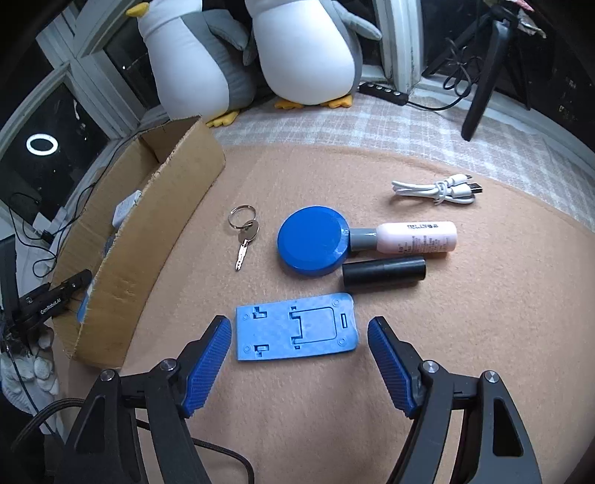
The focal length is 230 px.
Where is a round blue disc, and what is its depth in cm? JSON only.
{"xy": [312, 239], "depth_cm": 15.1}
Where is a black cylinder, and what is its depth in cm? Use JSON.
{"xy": [393, 271], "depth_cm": 12.8}
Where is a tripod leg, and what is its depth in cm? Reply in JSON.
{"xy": [469, 125], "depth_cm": 16.2}
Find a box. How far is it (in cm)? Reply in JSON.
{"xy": [172, 164], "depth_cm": 16.2}
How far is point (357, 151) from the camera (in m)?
0.194
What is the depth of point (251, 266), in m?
0.170
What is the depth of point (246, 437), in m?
0.116
